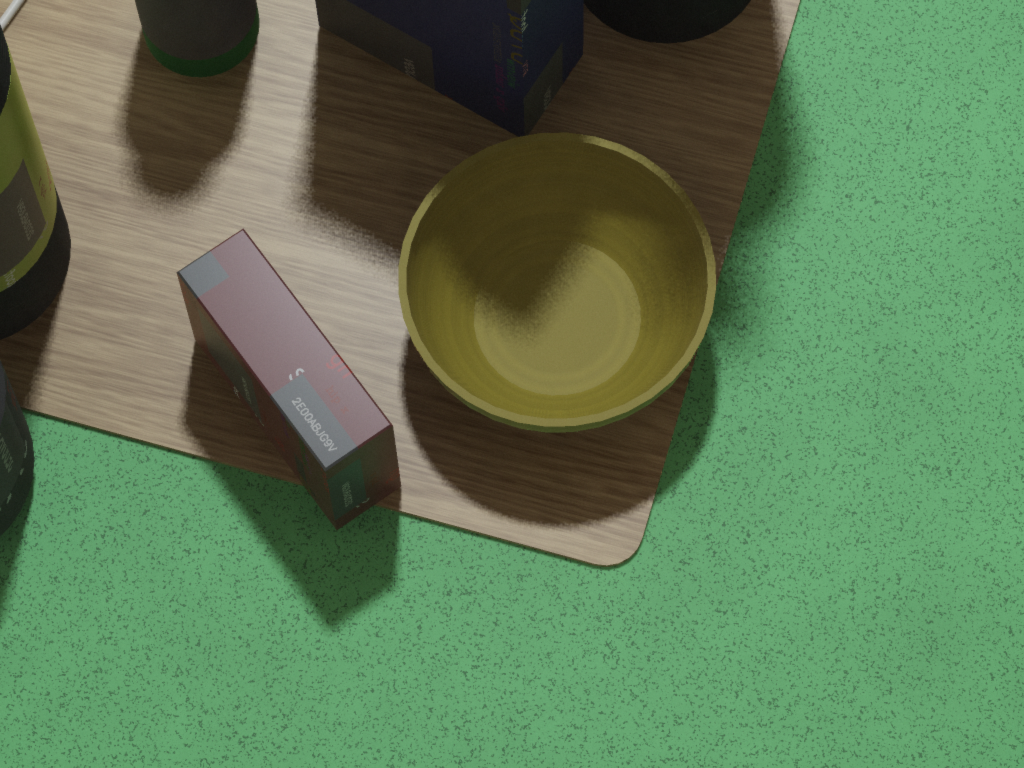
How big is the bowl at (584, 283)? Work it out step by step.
Real span ≈ 11.4 cm
Endpoints: (398, 283), (715, 283)
Apparent span = 715 - 398 = 317 px
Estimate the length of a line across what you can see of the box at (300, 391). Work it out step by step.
Real span ≈ 11.1 cm
Endpoints: (200, 256), (380, 499)
Apparent span = √((380 - 200)² + (499 - 256)²) = 302 px
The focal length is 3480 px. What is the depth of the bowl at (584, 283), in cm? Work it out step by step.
Distance = focal length × real span / apparent span = 3480 × 11.4 / 317 = 125.1 cm
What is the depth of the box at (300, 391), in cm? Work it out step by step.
Distance = focal length × real span / apparent span = 3480 × 11.1 / 302 = 127.9 cm
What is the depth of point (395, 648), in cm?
124.8
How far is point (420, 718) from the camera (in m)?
1.239
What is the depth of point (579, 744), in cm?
123.4
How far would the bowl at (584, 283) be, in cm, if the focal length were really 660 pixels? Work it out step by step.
Distance = focal length × real span / apparent span = 660 × 11.4 / 317 = 23.7 cm
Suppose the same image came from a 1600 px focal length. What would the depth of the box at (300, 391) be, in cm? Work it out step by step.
Distance = focal length × real span / apparent span = 1600 × 11.1 / 302 = 58.8 cm
